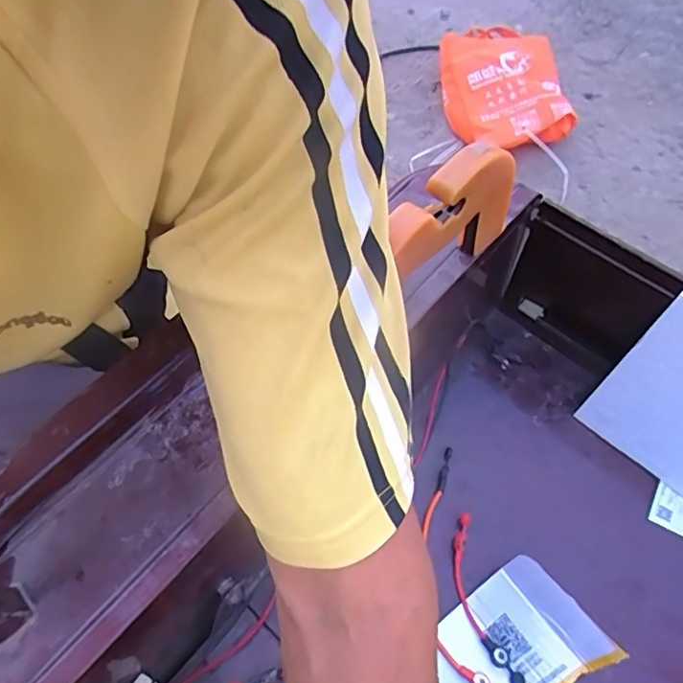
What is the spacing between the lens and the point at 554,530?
0.546 m

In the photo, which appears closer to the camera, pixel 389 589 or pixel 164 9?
pixel 164 9

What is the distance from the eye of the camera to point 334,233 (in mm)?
202

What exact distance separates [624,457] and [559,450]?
0.214 ft

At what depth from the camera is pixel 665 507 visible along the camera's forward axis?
553 mm

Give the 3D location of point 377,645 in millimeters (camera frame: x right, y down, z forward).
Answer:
(16, 138, 248)

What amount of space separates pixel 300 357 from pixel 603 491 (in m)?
0.476

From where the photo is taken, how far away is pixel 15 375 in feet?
1.316

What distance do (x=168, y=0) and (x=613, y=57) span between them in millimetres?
1314

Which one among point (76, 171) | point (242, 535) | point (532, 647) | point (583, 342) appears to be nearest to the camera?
point (76, 171)

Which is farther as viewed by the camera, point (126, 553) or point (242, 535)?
point (242, 535)

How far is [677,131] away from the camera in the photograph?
1196 mm

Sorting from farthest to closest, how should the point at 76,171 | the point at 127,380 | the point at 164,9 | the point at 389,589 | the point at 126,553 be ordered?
the point at 126,553 > the point at 127,380 > the point at 389,589 > the point at 76,171 > the point at 164,9

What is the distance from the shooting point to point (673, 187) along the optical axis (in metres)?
1.175

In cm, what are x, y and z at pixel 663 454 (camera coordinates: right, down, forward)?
(32.0, 11.2, 54.4)

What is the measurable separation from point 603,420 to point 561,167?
767 millimetres

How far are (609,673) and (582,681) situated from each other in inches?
0.98

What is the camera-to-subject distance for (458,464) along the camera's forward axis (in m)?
0.575

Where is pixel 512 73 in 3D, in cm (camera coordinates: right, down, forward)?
(37.4, -58.5, 119.1)

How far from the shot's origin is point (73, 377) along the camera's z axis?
0.413 meters

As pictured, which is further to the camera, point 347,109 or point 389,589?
point 389,589

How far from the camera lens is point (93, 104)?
0.562 ft

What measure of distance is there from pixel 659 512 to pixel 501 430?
6.70 inches
